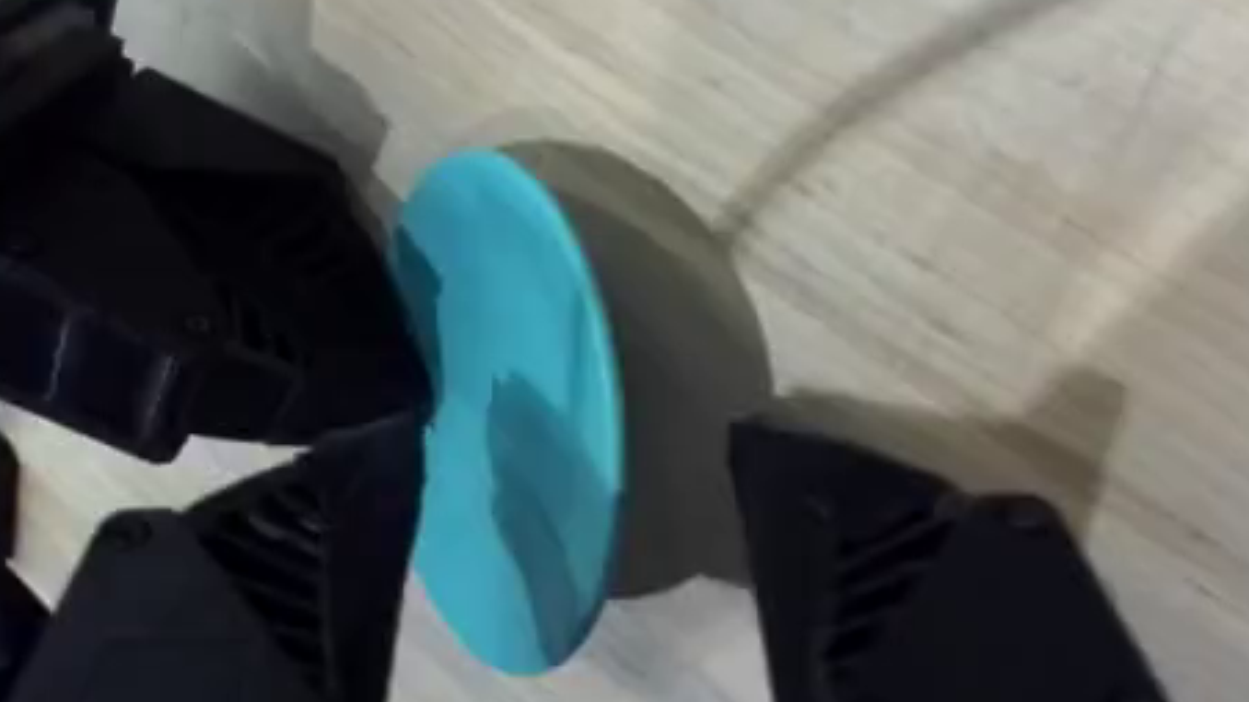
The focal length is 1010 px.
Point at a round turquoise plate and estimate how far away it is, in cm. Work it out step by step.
Pixel: (523, 446)
Endpoints: (493, 153), (531, 671)
Size in the image = sqrt((531 - 493)**2 + (671 - 153)**2) = 519 px
Physical size ~ 10.9 cm
Depth = focal length * physical size / size in the image = 1010 * 10.9 / 519 = 21.2 cm
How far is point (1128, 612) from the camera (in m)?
0.186
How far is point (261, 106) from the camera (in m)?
0.273
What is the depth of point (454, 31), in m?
0.231
